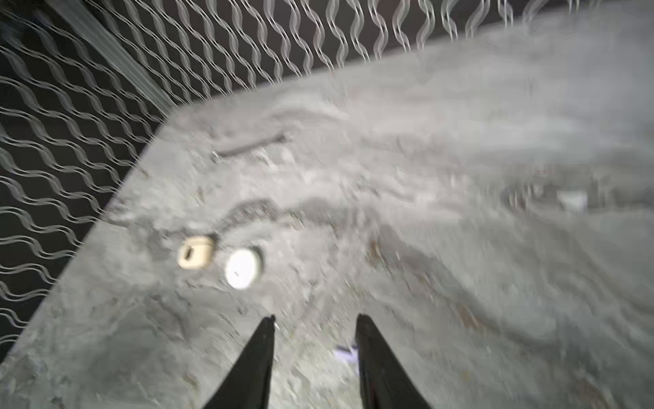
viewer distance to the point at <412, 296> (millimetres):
230
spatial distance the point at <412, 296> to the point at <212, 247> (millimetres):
281
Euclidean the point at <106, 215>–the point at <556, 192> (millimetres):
779
